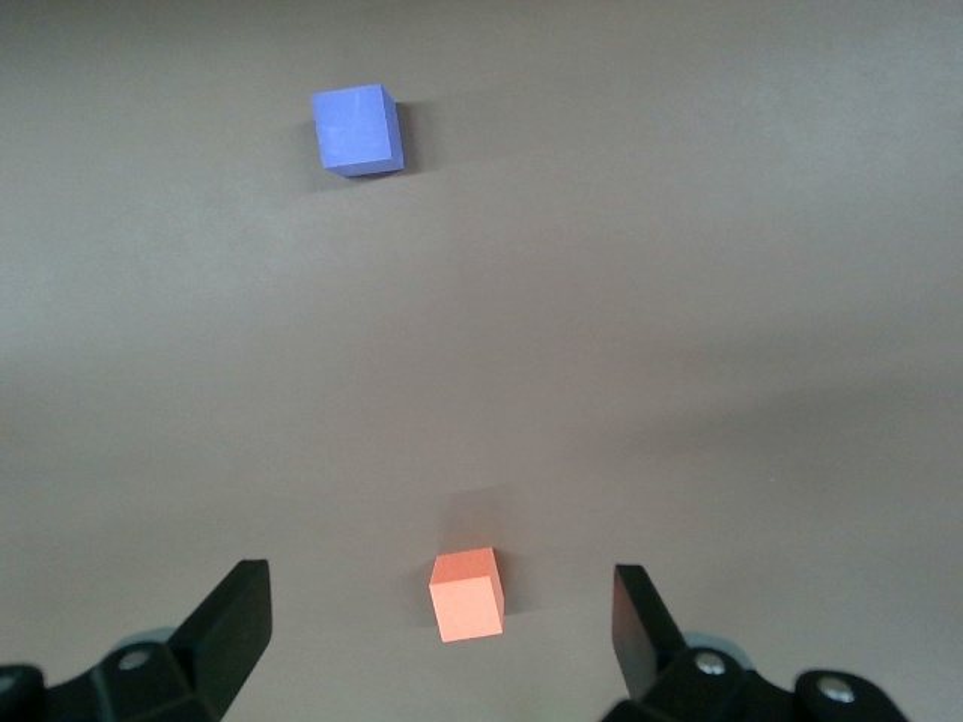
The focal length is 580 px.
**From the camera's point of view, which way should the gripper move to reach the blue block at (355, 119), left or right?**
left

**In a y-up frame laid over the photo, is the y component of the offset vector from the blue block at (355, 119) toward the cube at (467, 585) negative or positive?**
negative

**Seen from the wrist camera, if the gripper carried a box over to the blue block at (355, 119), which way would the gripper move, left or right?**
left

